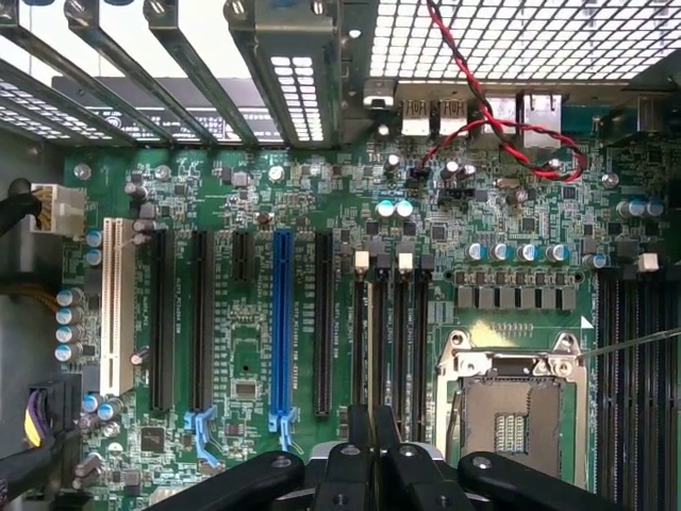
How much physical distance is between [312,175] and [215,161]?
51 mm

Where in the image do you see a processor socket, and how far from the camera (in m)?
(511, 410), 0.211 m

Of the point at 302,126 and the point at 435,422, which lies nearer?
the point at 302,126

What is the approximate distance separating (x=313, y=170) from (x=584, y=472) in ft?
0.680

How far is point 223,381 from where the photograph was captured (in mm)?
215

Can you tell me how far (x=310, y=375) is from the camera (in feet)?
0.704

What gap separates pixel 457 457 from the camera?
21.1 cm

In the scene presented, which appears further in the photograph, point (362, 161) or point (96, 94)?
point (362, 161)

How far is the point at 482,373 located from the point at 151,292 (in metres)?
0.172

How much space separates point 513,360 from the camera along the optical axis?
212 millimetres

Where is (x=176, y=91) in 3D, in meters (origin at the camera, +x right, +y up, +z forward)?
(-0.059, 0.061, 0.151)

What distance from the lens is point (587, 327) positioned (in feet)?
0.698

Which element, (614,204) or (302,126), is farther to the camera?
(614,204)

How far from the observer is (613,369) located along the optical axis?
0.208m

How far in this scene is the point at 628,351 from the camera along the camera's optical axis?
207mm

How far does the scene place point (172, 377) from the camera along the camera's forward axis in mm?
214

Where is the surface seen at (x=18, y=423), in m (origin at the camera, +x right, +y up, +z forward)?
(-0.152, -0.077, 0.197)

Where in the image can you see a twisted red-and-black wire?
(497, 124)

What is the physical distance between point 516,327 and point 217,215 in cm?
16.4
